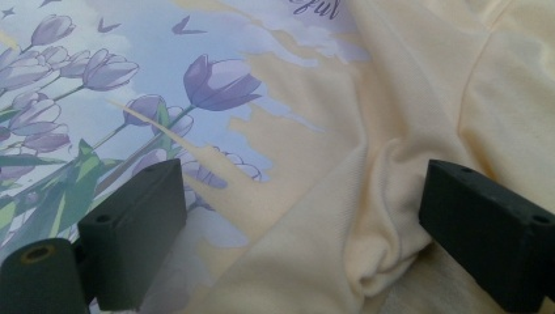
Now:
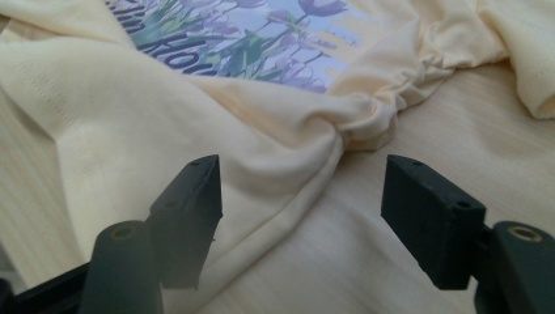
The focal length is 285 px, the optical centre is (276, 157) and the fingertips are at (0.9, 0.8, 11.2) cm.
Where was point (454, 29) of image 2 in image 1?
[423, 158]
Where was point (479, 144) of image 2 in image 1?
out of view
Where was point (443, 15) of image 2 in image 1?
[406, 130]
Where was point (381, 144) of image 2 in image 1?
out of view
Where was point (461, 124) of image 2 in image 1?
out of view
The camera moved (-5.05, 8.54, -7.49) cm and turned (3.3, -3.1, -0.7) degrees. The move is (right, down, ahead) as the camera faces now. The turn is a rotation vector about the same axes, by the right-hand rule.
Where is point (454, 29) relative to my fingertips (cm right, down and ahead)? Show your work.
Same point in image 1: (423, 158)
Lens distortion: small
Corrected for the turn = (423, 158) rotated by (-3.3, 3.1, 0.7) degrees = (443, 177)
Disparity in y = 177 - 29 = 148 px
Pixels from centre = 177 - 157 = 20 px
Depth = (focal length · move down - pixels from centre · move ahead) / disparity = (285 · 8.54 - 20 · (-7.49)) / 148 = (2433.9 - (-149.8)) / 148 = 2583.7 / 148 = 17.5 cm
Right of the camera ≈ 11.1 cm
Down from the camera ≈ -7.9 cm
From the fingertips = (right, down, depth) - fingertips = (11.1, -7.9, 17.5) - (0.9, 0.8, 11.2) = (10.2, -8.7, 6.3) cm
Is that point where the fingertips would close? no
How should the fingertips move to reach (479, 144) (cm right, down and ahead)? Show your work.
Same point in image 1: out of view, so can't triangulate
Depth by eye ≈ 14.0 cm
Right of the camera = (x - centre x) · depth / focal length = (479 - 276) · 14.0 / 285 = 10.0 cm
Down from the camera = (y - centre y) · depth / focal length = (144 - 157) · 14.0 / 285 = -0.6 cm
From the fingertips = (right, down, depth) - fingertips = (10.0, -0.6, 14.0) - (0.9, 0.8, 11.2) = (9.1, -1.4, 2.8) cm
Is that point where the fingertips would close? no
